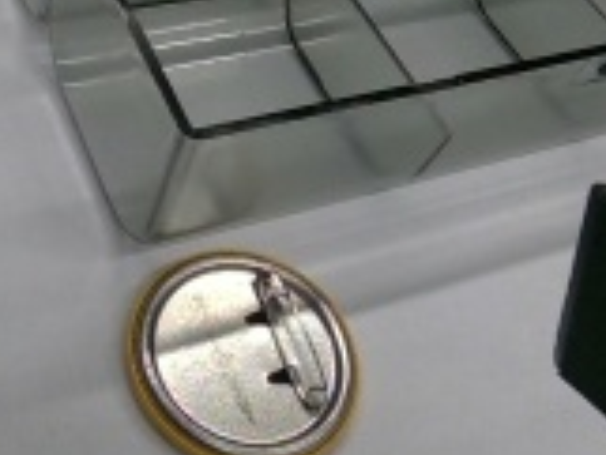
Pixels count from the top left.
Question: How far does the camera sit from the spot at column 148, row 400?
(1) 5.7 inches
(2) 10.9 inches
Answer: (1)

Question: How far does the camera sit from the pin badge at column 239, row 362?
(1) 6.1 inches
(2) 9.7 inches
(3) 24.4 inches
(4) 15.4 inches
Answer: (1)

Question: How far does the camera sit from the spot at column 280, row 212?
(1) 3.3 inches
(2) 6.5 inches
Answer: (2)

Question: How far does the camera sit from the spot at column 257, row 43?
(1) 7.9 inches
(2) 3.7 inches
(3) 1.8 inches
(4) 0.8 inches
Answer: (1)

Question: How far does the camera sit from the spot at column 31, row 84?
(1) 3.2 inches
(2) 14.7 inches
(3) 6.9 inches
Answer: (3)

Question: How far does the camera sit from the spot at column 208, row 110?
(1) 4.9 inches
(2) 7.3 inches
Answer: (2)

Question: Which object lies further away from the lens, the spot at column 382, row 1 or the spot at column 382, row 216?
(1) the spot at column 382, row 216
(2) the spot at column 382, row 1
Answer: (2)

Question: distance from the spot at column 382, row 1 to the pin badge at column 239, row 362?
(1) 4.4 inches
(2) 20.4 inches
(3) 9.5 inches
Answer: (1)

